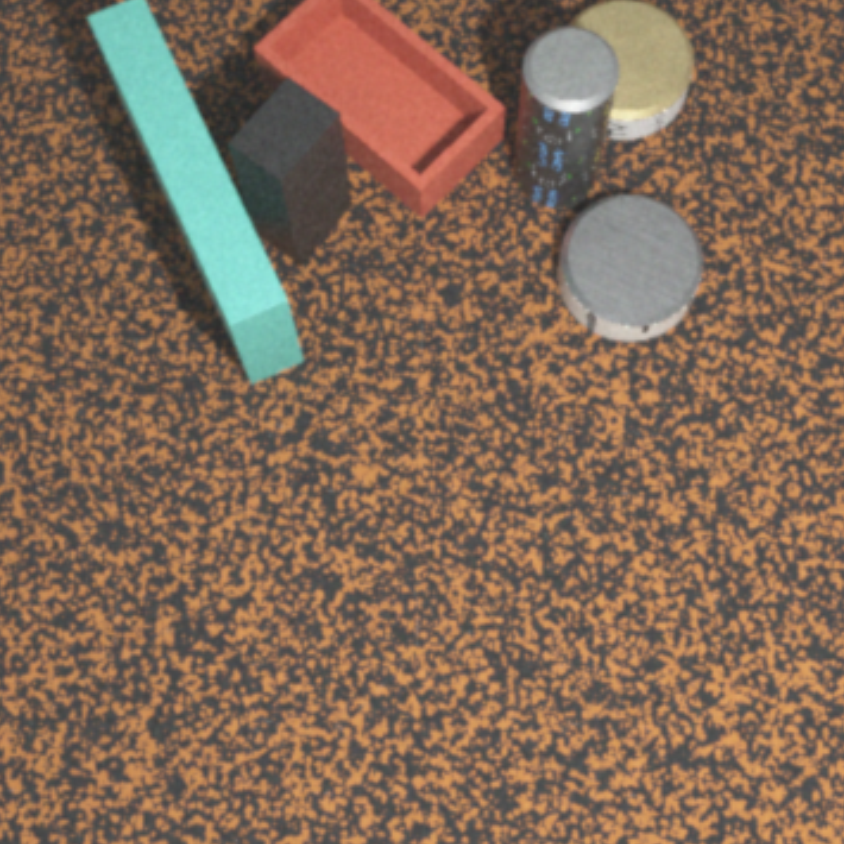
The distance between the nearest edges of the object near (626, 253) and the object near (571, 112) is 1.5 centimeters.
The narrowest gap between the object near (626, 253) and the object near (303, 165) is 13.4 centimeters.
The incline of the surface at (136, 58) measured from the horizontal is 0 degrees.
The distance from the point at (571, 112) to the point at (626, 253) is 11.0 centimeters.
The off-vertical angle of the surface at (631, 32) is 90 degrees.
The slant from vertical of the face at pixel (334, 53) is 90 degrees.
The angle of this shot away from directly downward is 17 degrees.
